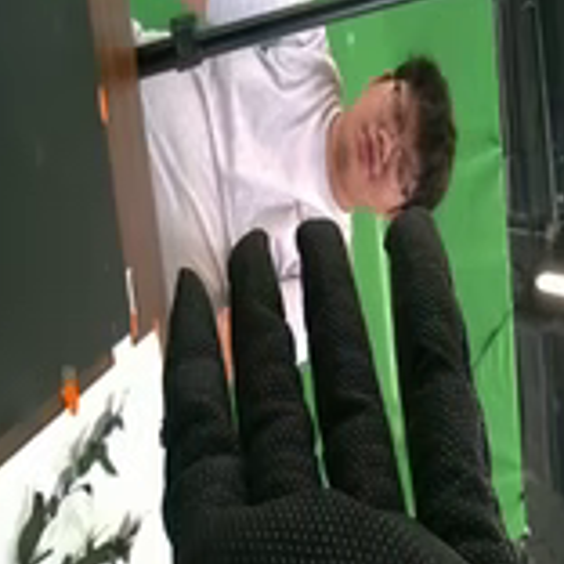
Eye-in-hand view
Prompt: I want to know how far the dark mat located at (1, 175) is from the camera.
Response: 22.9 centimetres.

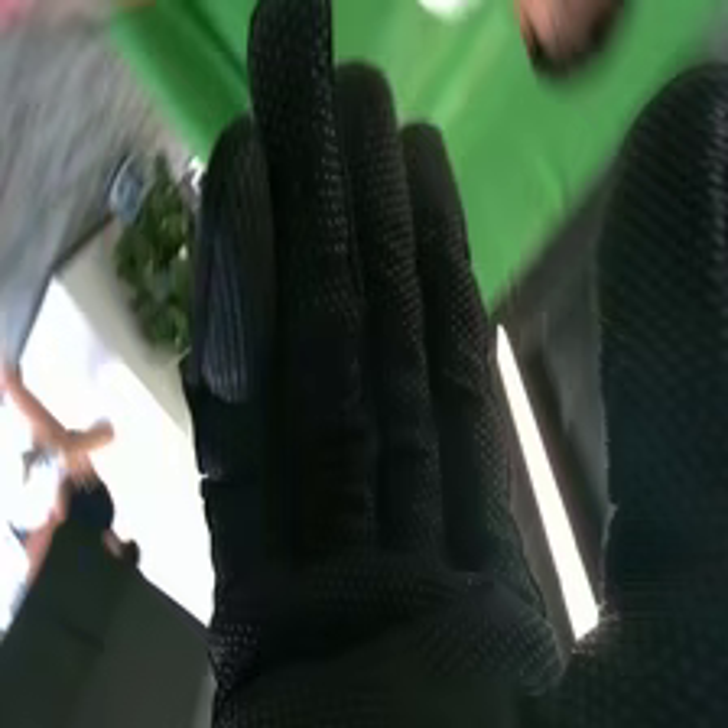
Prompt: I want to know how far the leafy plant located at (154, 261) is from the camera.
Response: 243.2 centimetres.

